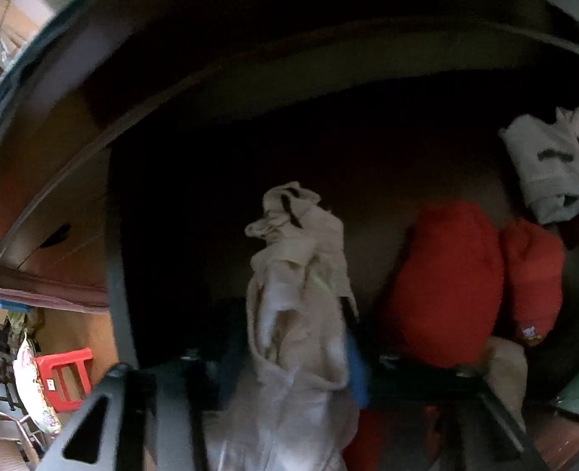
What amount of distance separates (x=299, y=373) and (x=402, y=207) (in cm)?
11.6

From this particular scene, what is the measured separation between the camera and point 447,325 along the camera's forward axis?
9.3 centimetres

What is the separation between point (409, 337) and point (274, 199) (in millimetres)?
87

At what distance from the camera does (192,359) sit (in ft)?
0.241

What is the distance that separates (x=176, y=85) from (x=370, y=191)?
0.409 feet

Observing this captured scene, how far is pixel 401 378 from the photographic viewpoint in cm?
6.2

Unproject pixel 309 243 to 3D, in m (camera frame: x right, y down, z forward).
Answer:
(0.008, 0.003, 0.105)

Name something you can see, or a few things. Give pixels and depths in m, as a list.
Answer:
- drawer (384,153): 0.161 m
- beige garment (299,289): 0.094 m

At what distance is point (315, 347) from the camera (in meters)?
0.086

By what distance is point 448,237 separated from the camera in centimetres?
11.1

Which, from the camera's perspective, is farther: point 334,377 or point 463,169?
point 463,169

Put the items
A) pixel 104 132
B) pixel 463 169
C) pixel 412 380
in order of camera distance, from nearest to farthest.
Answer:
pixel 412 380
pixel 104 132
pixel 463 169

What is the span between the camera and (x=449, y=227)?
0.113 metres

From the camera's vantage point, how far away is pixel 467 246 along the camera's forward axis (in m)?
0.105

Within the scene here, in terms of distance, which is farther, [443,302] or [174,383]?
[443,302]

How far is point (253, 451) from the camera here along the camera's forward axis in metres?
0.068

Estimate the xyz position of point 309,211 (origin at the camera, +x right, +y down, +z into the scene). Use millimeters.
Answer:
(9, -11, 116)

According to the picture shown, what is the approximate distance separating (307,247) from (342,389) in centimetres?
5.7
